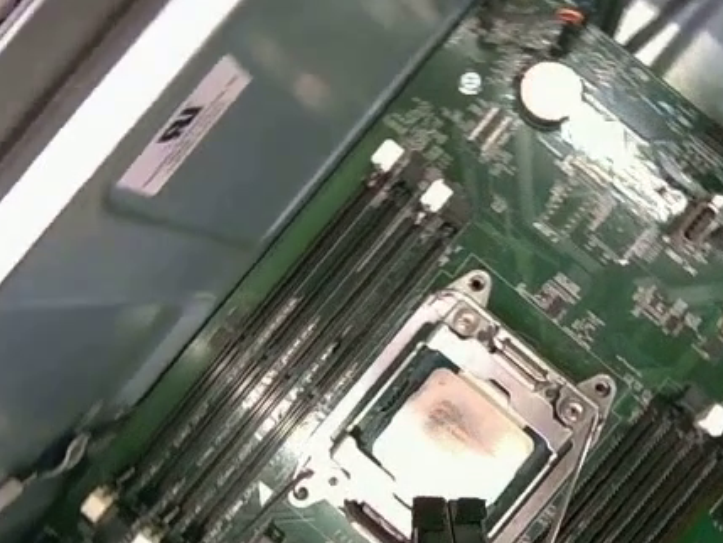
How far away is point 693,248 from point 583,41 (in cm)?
8.1

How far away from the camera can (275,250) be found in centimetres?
23.4

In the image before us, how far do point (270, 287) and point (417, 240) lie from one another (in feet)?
0.17

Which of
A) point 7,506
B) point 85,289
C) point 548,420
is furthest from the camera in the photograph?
point 548,420

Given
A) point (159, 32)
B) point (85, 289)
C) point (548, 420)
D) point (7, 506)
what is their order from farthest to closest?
point (548, 420) > point (7, 506) > point (85, 289) > point (159, 32)

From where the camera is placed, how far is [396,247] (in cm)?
22.8

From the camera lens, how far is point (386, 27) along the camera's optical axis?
17.8 cm

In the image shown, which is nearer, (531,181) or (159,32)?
(159,32)

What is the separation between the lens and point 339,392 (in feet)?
0.76

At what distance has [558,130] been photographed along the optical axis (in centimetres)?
22.7

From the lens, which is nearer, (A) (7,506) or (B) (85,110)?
(B) (85,110)

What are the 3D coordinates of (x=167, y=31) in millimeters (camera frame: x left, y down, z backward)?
(24, -30, -85)

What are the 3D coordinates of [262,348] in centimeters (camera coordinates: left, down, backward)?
(3.4, 2.6, -23.1)

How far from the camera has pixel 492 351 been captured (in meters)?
0.22

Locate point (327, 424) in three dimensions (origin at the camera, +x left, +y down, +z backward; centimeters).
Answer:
(1.1, 5.2, -23.0)

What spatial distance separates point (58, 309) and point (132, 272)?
0.070 feet

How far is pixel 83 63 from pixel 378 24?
0.330 feet

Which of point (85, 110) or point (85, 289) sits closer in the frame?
point (85, 110)

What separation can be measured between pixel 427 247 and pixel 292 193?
48 mm

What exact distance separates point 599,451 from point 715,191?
9.8cm

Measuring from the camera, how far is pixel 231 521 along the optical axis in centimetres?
23.3

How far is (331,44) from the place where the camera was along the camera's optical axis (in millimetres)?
153

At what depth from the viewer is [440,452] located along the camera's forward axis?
0.22 meters
